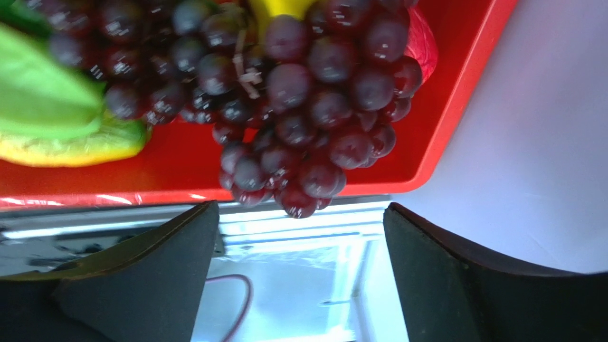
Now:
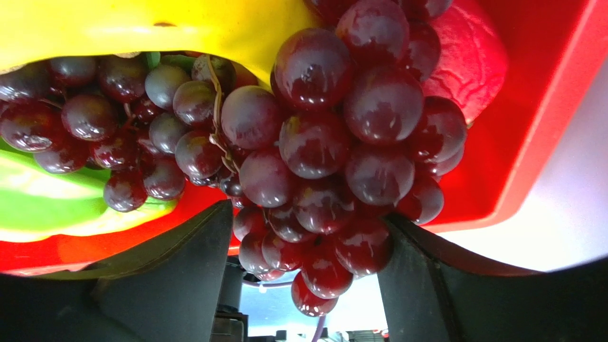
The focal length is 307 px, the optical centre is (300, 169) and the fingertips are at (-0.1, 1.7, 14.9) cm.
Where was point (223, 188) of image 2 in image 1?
[225, 112]
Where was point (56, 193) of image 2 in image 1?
[48, 89]
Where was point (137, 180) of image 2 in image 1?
[143, 92]
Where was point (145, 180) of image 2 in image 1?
[155, 92]
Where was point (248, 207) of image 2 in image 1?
[235, 141]
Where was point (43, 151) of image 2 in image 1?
[68, 36]
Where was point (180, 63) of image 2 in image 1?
[207, 2]
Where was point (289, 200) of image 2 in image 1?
[305, 102]
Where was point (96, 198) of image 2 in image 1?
[86, 107]
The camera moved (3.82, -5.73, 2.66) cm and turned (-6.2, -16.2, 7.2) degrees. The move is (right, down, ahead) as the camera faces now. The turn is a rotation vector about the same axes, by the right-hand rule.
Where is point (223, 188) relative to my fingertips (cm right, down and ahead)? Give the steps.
In image 1: (225, 112)
Lens distortion: small
Corrected for the turn = (225, 112) rotated by (6.2, 16.2, -7.2) degrees = (304, 84)
Parallax in y = 84 - 188 = -104 px
Pixels from centre = 84 - 169 = -85 px
Depth = (focal length * move down - pixels from centre * move ahead) / parallax = (307 * (-5.73) - (-85) * 2.66) / (-104) = (-1759.11 - (-226.1)) / (-104) = -1533.01 / (-104) = 14.7 cm
Right of the camera = (x - centre x) * depth / focal length = (223 - 300) * 14.7 / 307 = -3.7 cm
Down from the camera = (y - centre y) * depth / focal length = (188 - 169) * 14.7 / 307 = 0.9 cm
From the fingertips = (right, down, depth) - fingertips = (-3.7, 0.9, 14.7) - (-0.1, 1.7, 14.9) = (-3.6, -0.8, -0.2) cm
Is that point where the fingertips would close? maybe
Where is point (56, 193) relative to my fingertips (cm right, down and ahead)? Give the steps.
In image 1: (48, 89)
Lens distortion: small
Corrected for the turn = (48, 89) rotated by (6.2, 16.2, -7.2) degrees = (156, 92)
Parallax in y = 92 - 193 = -101 px
Pixels from centre = 92 - 169 = -77 px
Depth = (focal length * move down - pixels from centre * move ahead) / parallax = (307 * (-5.73) - (-77) * 2.66) / (-101) = (-1759.11 - (-204.82)) / (-101) = -1554.29 / (-101) = 15.4 cm
Right of the camera ≈ -12.4 cm
Down from the camera ≈ 1.2 cm
From the fingertips = (right, down, depth) - fingertips = (-12.4, 1.2, 15.4) - (-0.1, 1.7, 14.9) = (-12.3, -0.5, 0.5) cm
Is that point where the fingertips would close? no
